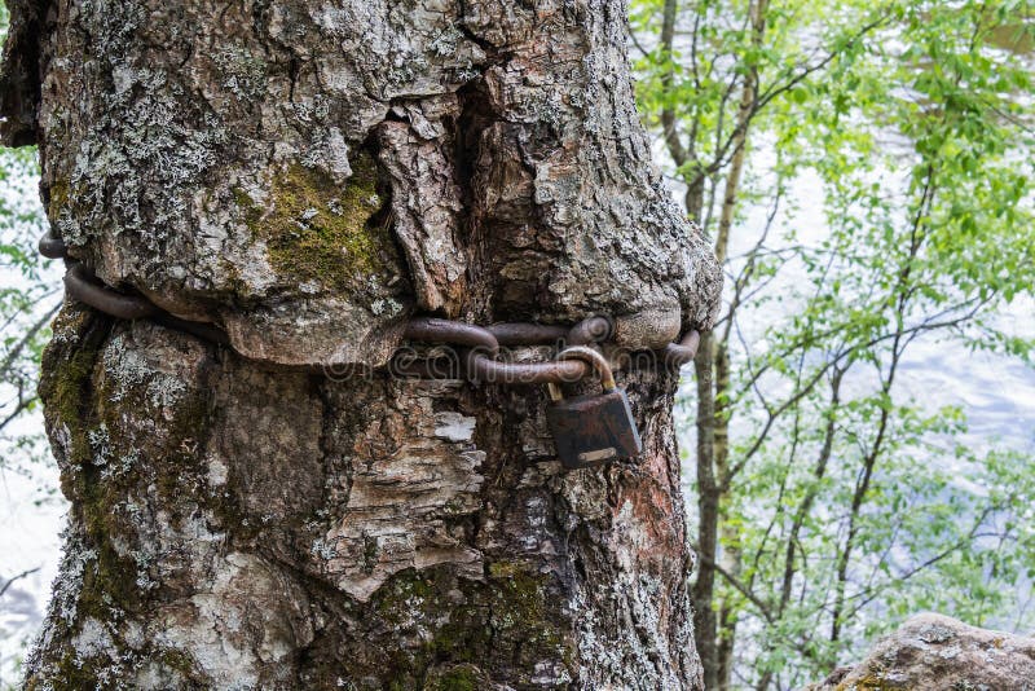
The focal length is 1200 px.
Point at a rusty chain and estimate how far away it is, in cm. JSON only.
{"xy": [417, 330], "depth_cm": 73.9}
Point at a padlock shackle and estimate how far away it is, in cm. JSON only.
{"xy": [591, 362], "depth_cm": 75.8}
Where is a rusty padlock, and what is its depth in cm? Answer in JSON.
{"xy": [591, 418], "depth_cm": 76.1}
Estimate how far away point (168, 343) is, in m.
0.76
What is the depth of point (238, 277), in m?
0.70
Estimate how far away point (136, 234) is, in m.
0.72
